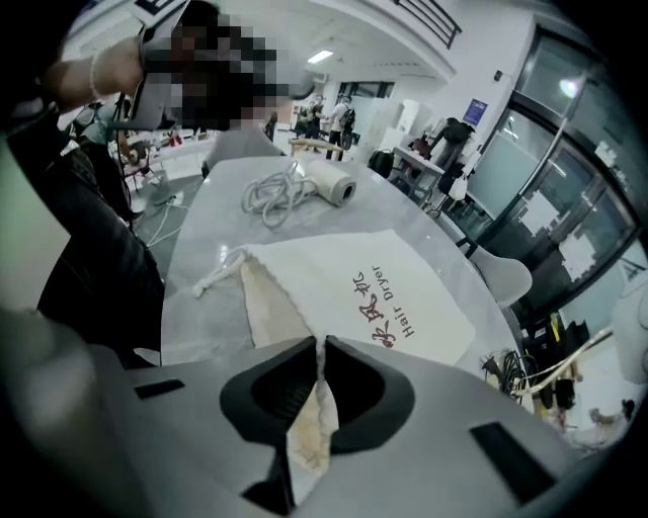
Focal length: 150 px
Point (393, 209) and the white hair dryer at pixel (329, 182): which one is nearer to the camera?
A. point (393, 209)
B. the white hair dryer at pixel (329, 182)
B.
